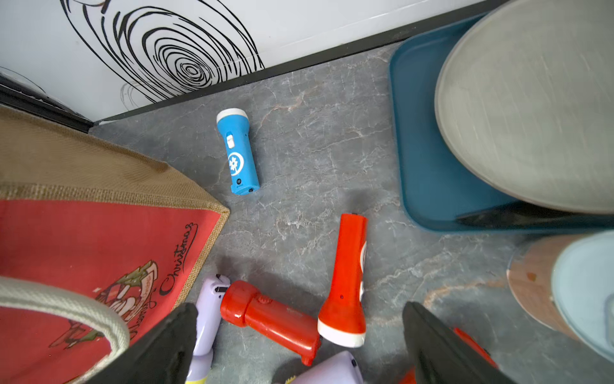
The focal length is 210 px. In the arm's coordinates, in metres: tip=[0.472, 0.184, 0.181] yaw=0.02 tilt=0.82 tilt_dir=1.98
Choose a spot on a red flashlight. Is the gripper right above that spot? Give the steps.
Red flashlight: at (347, 282)
Where the gripper would land: (351, 282)
Gap right in the image ≈ -0.004 m
Gap up in the image ≈ 0.000 m
Image right, in the arm's axes = (cos(yaw), sin(yaw)) = (cos(0.02), sin(0.02)) = (1.000, 0.020)
Image up, in the arm's axes = (-sin(yaw), cos(yaw)) = (-0.020, 1.000)
Move = gap right × image right + gap up × image up = -0.004 × (1.000, 0.020) + 0.000 × (-0.020, 1.000) = (-0.004, 0.000) m
Goal = tip + move = (0.472, 0.184) + (-0.004, 0.000) = (0.468, 0.184) m
Distance to move = √((-0.004)² + 0.000²) = 0.004 m
Lined up (within 0.02 m)? 0.004 < 0.02, so yes
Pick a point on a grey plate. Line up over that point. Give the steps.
Grey plate: at (531, 100)
Where the gripper would land: (351, 282)
Gap right in the image ≈ 0.177 m
Gap up in the image ≈ 0.157 m
Image right, in the arm's axes = (cos(yaw), sin(yaw)) = (cos(0.02), sin(0.02)) = (1.000, 0.020)
Image up, in the arm's axes = (-sin(yaw), cos(yaw)) = (-0.020, 1.000)
Move = gap right × image right + gap up × image up = 0.177 × (1.000, 0.020) + 0.157 × (-0.020, 1.000) = (0.174, 0.161) m
Goal = tip + move = (0.472, 0.184) + (0.174, 0.161) = (0.646, 0.345) m
Distance to move = √(0.174² + 0.161²) = 0.237 m
Lined up before the move (within 0.02 m)? 0.237 ≥ 0.02, so no
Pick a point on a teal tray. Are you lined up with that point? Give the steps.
Teal tray: at (425, 166)
Where the gripper would land: (351, 282)
Gap right in the image ≈ 0.083 m
Gap up in the image ≈ 0.113 m
Image right, in the arm's axes = (cos(yaw), sin(yaw)) = (cos(0.02), sin(0.02)) = (1.000, 0.020)
Image up, in the arm's axes = (-sin(yaw), cos(yaw)) = (-0.020, 1.000)
Move = gap right × image right + gap up × image up = 0.083 × (1.000, 0.020) + 0.113 × (-0.020, 1.000) = (0.081, 0.115) m
Goal = tip + move = (0.472, 0.184) + (0.081, 0.115) = (0.553, 0.299) m
Distance to move = √(0.081² + 0.115²) = 0.141 m
Lined up (within 0.02 m)? 0.141 ≥ 0.02, so no
